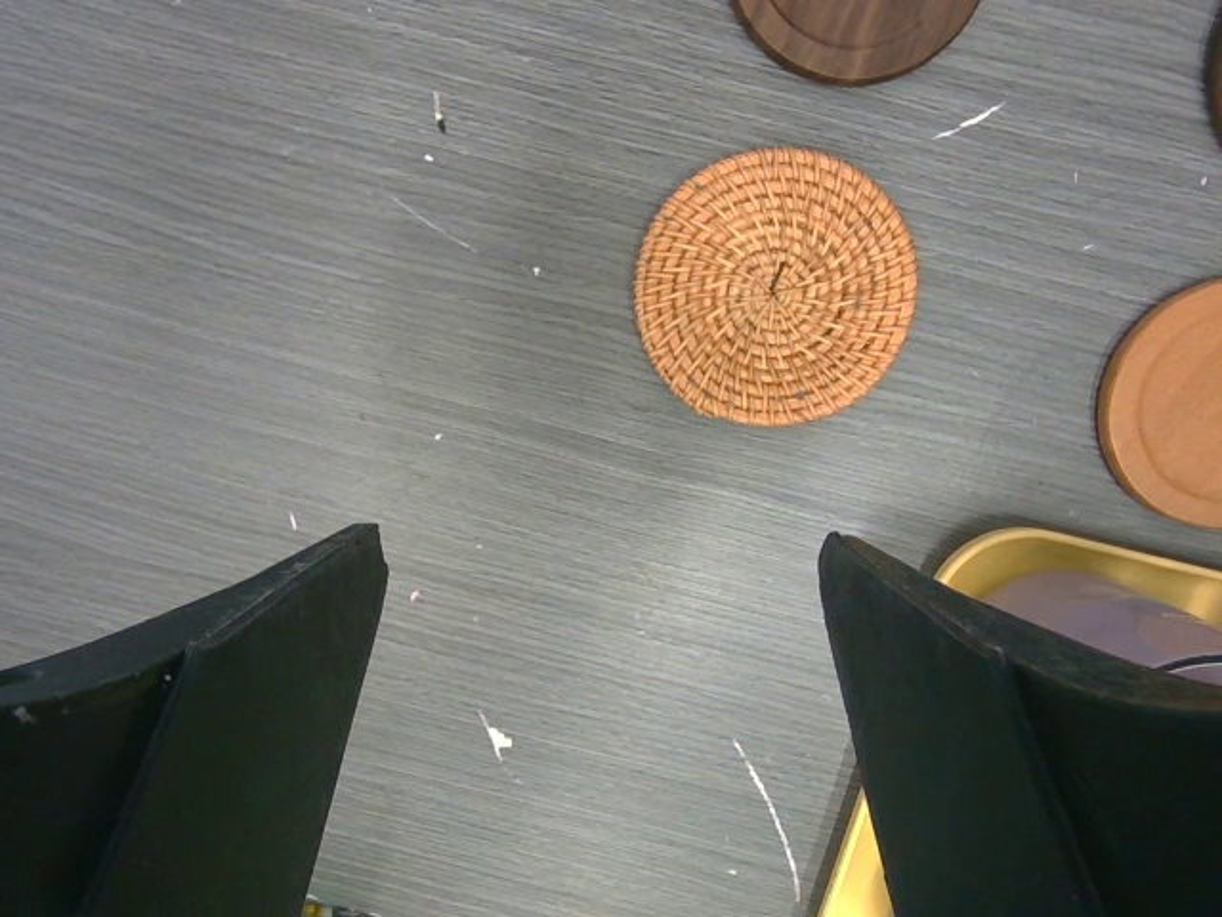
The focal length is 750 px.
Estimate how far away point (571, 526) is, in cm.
29.0
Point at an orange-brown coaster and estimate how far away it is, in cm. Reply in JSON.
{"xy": [1159, 392], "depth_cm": 26.2}
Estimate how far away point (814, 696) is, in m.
0.30
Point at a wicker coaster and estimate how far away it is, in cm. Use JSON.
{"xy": [778, 262], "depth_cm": 26.3}
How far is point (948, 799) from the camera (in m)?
0.09
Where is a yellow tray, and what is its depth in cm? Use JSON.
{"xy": [1003, 554], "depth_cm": 27.2}
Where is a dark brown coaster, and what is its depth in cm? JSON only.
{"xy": [854, 42], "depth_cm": 24.8}
